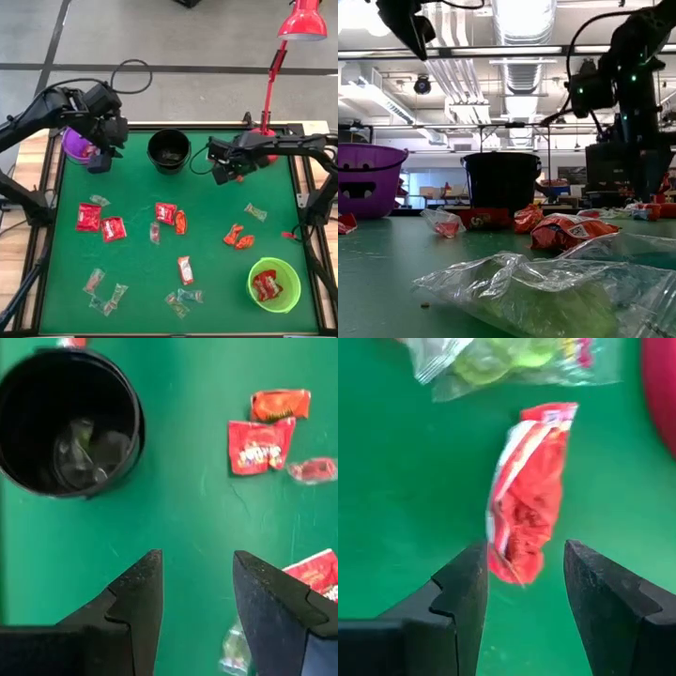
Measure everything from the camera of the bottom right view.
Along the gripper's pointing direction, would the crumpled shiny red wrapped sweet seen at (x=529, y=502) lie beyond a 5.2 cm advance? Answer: No
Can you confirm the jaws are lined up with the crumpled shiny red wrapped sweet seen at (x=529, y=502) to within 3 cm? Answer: Yes
